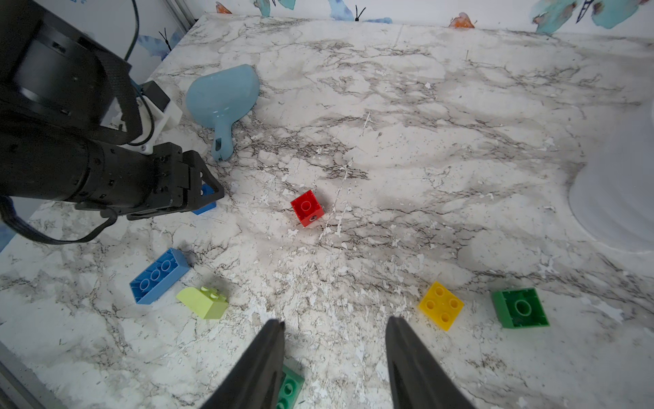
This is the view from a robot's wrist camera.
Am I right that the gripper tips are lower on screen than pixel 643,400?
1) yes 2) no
2)
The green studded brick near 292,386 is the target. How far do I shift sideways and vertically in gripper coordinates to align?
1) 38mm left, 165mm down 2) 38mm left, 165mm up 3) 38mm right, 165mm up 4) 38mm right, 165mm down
1)
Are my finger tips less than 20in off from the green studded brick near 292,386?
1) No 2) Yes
2)
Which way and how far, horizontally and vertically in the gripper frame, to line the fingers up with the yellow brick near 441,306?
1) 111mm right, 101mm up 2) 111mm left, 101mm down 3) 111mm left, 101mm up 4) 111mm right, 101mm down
4)
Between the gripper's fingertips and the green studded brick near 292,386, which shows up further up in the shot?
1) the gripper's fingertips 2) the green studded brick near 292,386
1)
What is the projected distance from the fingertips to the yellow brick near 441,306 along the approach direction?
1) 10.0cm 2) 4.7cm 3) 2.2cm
1)
